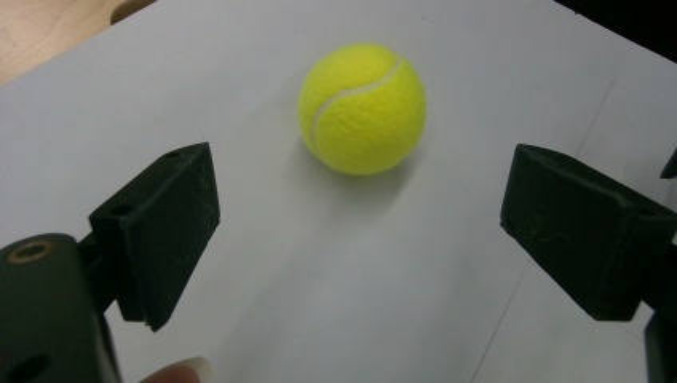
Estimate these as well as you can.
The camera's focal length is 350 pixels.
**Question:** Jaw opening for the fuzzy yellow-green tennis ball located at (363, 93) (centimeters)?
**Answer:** 6.1 centimeters

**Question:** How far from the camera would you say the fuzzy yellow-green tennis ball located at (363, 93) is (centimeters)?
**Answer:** 15.3 centimeters

